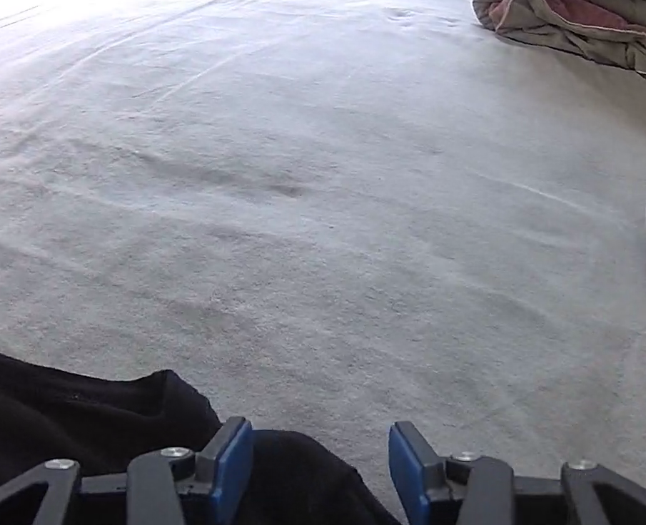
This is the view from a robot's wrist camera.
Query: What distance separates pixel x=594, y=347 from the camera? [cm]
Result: 22.5 centimetres or so.
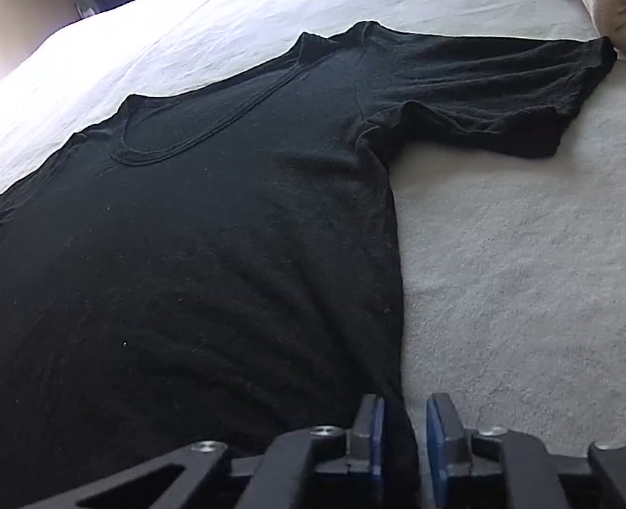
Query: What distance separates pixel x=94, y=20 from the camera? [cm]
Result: 156.6 centimetres or so.
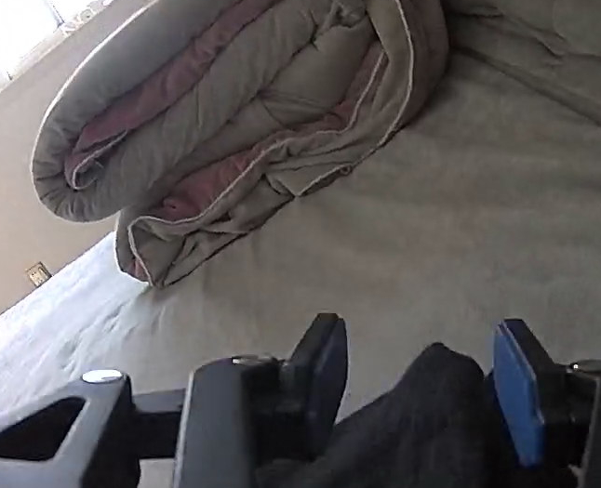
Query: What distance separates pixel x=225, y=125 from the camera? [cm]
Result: 78.3 centimetres or so.
